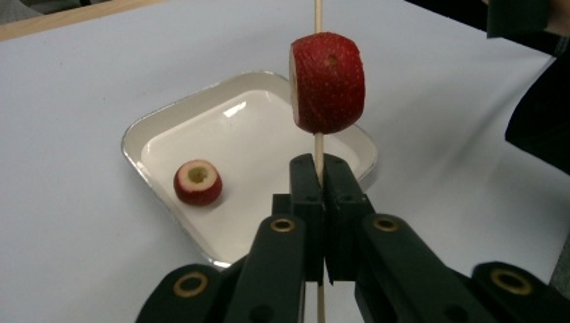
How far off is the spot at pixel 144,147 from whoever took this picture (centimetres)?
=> 22.7 centimetres.
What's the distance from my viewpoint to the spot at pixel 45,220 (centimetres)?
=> 18.6 centimetres.
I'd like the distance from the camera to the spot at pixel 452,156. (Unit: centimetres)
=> 24.7 centimetres.
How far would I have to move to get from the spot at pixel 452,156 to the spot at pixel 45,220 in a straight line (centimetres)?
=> 30.6 centimetres.
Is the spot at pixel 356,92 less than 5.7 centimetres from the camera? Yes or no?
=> No.
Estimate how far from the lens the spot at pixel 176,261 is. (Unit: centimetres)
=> 17.5 centimetres.
